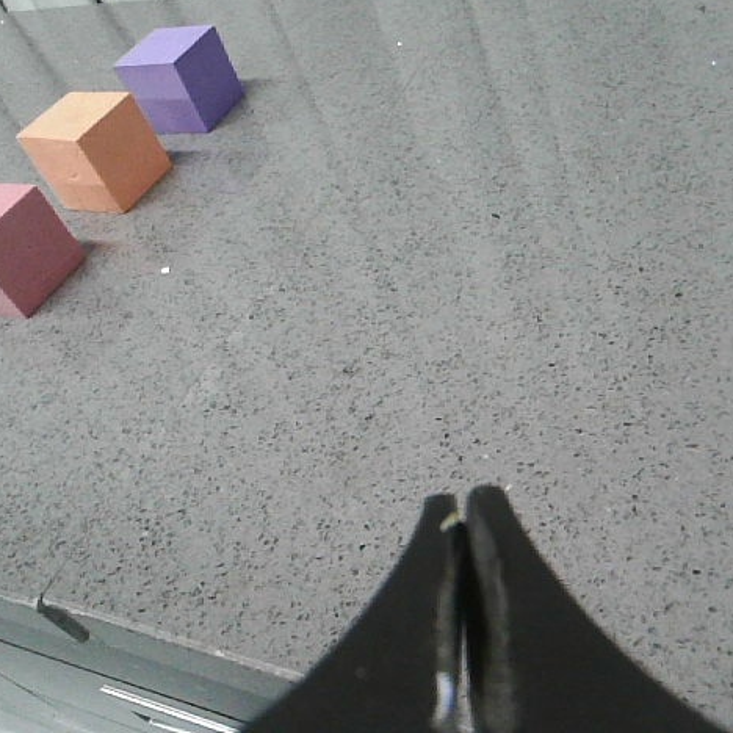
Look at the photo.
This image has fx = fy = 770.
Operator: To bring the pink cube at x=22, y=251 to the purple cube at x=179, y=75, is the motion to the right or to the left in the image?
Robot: right
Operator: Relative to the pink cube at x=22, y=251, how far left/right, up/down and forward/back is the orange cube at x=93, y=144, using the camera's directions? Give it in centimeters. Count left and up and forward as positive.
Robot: [-2.3, +7.6, +4.3]
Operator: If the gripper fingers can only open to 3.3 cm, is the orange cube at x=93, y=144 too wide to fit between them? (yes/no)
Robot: yes
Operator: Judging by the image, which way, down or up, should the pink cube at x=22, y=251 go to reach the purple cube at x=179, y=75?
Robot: up
